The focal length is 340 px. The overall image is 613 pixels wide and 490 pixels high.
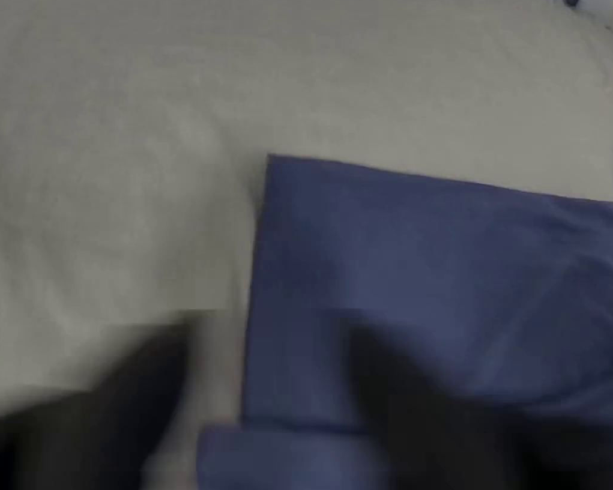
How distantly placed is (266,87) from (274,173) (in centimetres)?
8.6

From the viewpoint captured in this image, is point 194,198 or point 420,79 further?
point 420,79

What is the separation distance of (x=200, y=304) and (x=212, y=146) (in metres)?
0.112

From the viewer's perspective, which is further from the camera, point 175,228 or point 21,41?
point 21,41

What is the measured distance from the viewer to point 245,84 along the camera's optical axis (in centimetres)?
25.3

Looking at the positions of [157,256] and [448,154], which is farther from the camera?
[448,154]

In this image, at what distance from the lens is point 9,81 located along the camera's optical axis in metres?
0.230

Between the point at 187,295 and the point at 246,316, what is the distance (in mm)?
37

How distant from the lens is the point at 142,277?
0.195m

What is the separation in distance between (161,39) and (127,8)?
3.63 inches

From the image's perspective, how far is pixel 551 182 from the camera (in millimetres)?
251

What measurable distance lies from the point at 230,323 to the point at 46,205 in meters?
0.159

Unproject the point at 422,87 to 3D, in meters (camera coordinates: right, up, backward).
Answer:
(0.107, 0.135, -0.271)

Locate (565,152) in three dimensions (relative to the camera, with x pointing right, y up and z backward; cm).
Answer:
(25.7, 7.3, -26.6)

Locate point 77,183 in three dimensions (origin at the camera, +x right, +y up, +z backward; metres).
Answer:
(-0.166, 0.037, -0.208)

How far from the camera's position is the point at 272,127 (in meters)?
0.240

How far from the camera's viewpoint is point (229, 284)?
20.0cm

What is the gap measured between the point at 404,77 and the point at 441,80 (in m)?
0.038

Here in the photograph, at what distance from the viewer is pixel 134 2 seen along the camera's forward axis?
0.939 ft

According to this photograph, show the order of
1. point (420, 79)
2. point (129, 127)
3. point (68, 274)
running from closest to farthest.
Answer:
point (68, 274), point (129, 127), point (420, 79)

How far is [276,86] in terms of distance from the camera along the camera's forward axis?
0.836 ft

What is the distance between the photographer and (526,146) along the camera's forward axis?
26.2 centimetres

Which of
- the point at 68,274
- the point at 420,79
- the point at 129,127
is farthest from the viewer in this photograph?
the point at 420,79
